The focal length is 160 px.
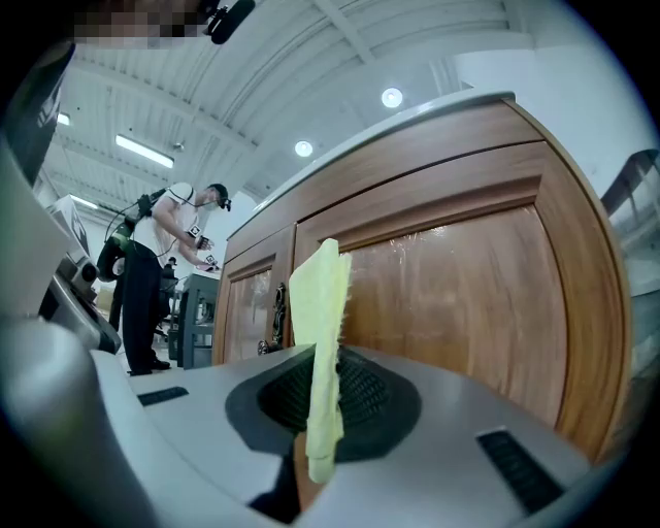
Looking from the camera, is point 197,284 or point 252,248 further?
point 197,284

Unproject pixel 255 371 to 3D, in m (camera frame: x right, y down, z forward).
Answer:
(-0.033, 0.047, 0.058)

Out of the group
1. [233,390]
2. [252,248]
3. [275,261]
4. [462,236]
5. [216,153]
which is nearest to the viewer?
[233,390]

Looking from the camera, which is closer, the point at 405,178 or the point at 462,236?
the point at 462,236

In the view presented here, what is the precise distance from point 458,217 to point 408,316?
0.252 ft

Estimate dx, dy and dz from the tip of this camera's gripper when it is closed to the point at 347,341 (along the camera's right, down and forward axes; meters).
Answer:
(0.021, 0.006, 0.008)

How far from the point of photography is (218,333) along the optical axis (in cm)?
29.2

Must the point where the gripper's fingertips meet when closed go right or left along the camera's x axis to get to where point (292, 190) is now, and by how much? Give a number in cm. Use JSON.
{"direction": "left", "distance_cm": 4.9}

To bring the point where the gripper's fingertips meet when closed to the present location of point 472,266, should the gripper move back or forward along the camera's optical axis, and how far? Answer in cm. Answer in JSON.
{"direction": "back", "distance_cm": 2.9}

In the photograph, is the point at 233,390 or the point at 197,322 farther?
the point at 197,322

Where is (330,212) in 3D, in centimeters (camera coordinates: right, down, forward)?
(0.1, -5.5, 15.4)

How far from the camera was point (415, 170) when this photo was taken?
0.358 feet

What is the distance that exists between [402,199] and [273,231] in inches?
6.95

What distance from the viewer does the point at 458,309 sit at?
0.253ft

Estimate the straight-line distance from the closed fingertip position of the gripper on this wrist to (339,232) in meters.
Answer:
0.093

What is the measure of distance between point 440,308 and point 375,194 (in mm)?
104

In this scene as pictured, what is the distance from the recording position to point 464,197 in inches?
3.28

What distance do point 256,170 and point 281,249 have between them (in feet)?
9.292

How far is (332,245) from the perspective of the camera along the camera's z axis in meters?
0.113

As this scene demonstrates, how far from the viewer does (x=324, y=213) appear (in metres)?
0.159

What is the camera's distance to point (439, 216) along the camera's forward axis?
9.4cm

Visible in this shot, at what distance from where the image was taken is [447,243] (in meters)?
0.090

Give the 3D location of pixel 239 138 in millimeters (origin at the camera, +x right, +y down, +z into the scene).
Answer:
(-1282, -1833, 1657)

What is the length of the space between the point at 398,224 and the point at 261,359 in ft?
0.419

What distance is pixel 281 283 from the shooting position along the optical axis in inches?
6.72

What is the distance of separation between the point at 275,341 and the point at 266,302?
0.061m

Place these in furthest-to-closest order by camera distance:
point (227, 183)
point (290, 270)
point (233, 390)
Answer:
point (227, 183) → point (290, 270) → point (233, 390)
